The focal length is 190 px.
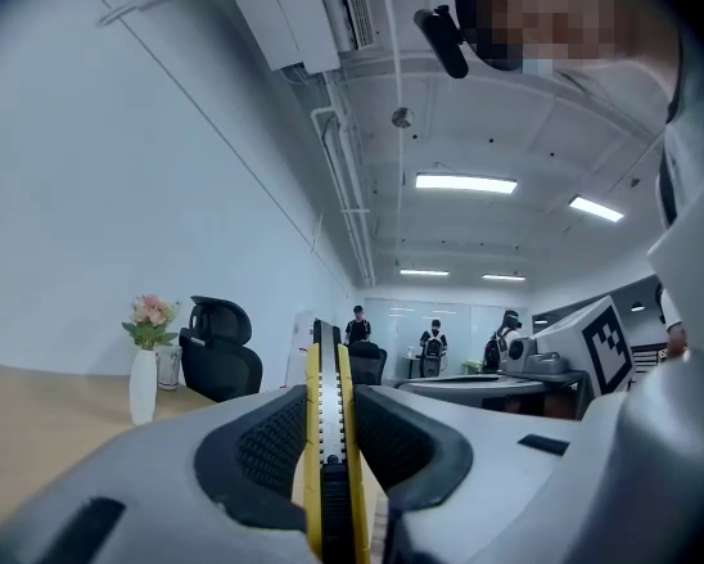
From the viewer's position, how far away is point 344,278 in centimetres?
435.4

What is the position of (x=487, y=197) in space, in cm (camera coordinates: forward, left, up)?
(320.0, -259.6, 159.9)

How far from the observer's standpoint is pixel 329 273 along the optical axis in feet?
10.798

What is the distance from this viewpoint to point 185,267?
0.781 meters

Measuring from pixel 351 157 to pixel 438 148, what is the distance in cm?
159.7

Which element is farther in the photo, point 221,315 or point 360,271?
point 360,271

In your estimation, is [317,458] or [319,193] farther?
[319,193]

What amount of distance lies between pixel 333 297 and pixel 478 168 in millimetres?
3308

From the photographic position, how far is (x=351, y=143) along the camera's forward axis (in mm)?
1842

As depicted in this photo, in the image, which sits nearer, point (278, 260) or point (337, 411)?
point (337, 411)

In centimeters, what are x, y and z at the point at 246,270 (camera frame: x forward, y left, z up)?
(126.7, 76.2, 8.8)

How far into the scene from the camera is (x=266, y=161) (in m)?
1.397

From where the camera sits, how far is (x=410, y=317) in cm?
527.1

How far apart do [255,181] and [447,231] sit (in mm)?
4523

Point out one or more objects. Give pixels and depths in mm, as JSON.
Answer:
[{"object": "knife", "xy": [330, 454], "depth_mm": 75}]

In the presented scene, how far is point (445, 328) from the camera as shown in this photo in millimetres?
5074

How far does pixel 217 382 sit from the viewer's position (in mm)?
591

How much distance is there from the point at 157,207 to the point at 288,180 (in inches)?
55.33
